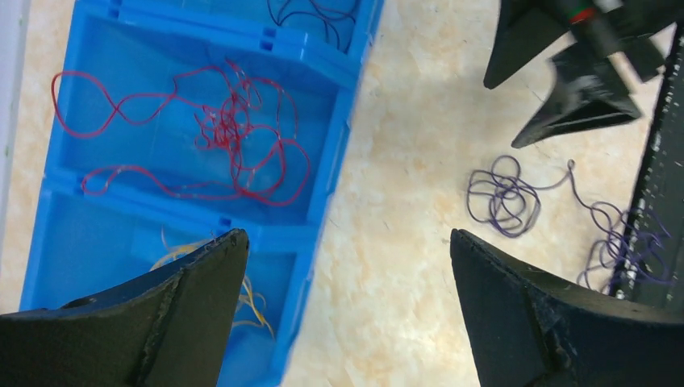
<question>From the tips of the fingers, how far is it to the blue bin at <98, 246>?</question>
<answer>approx. 333mm</answer>
